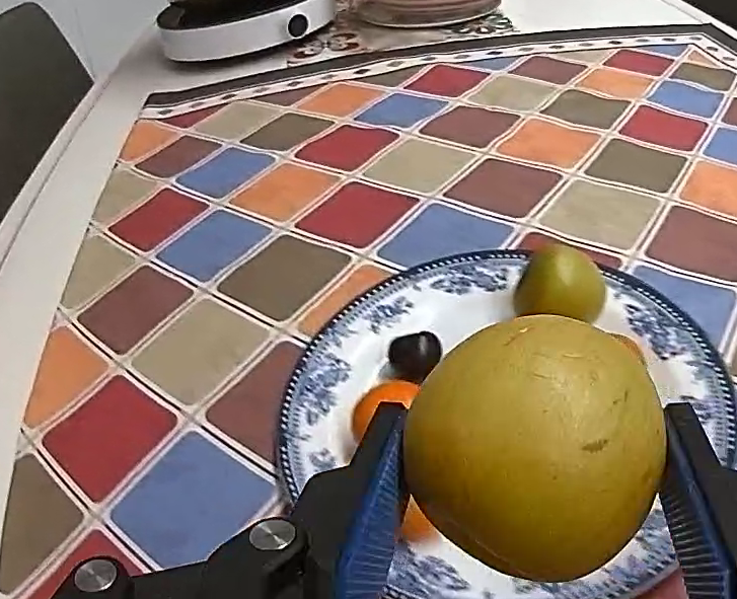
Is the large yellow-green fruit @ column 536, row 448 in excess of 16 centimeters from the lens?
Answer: No
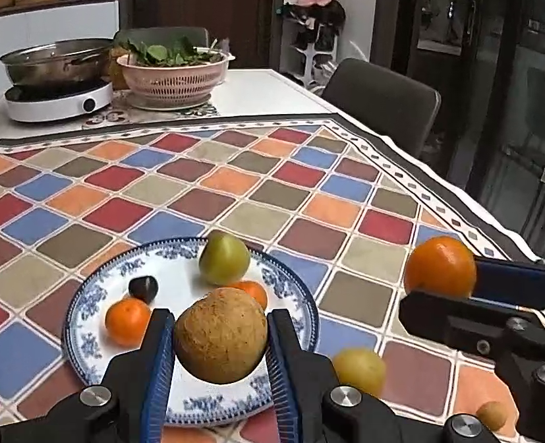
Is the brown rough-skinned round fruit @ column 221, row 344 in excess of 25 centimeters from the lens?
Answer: No
